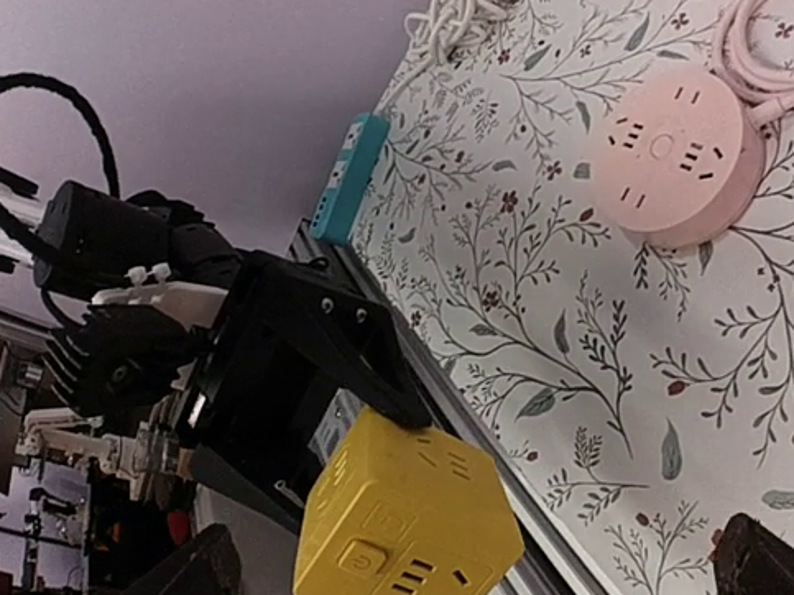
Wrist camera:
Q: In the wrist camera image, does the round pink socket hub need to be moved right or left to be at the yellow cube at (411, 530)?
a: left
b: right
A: a
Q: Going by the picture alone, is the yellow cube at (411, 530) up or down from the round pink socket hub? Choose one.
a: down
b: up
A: a
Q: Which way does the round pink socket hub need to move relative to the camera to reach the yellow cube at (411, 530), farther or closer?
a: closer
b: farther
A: a
